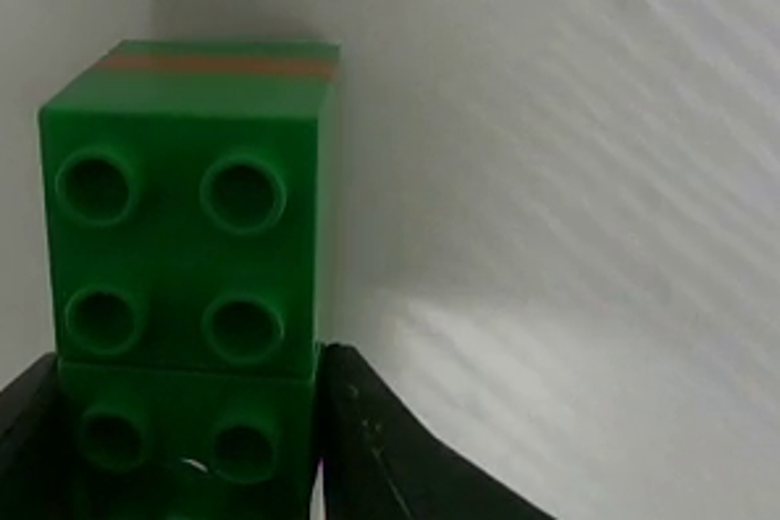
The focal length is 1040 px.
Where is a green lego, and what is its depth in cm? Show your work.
Position in the image: (187, 232)
Edge pixels: (49, 197), (325, 211)
Size in pixels = sqrt((325 - 49)^2 + (211 - 197)^2) = 276 px
Physical size: about 3.0 cm
Distance from the camera = focal length * physical size / size in pixels = 1040 * 3.0 / 276 = 11.3 cm
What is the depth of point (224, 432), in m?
0.13
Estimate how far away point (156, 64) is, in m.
0.14
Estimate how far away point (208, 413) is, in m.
0.13
